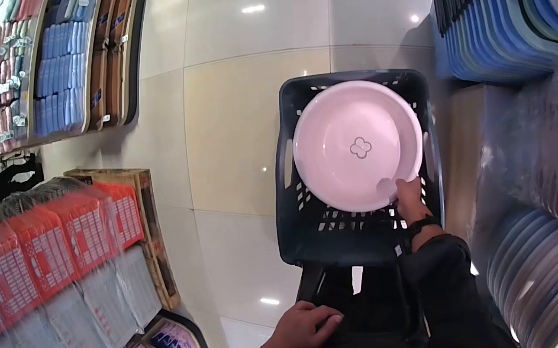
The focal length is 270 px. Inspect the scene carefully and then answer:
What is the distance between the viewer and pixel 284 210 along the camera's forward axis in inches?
24.97

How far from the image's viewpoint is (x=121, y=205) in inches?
50.67

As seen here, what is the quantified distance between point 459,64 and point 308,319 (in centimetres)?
70.1

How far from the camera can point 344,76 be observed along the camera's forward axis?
640 millimetres

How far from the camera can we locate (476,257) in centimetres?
66.0

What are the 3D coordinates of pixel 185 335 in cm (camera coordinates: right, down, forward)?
(-71.4, 112.7, 155.0)

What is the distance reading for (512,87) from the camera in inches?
17.76

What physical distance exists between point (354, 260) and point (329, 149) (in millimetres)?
331

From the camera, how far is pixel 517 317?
0.349m

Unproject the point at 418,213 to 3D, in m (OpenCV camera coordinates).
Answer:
(0.275, 0.079, 0.472)

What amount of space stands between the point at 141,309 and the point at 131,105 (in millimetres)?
1230

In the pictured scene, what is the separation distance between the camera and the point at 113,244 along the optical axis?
1.190 m

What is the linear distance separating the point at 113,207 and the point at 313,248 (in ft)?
3.760

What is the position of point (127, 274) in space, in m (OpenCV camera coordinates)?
(-0.912, 0.567, 1.291)

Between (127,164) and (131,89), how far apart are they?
49.3 cm

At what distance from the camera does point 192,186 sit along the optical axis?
140.8 cm

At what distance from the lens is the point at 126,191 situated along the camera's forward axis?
1.332 m
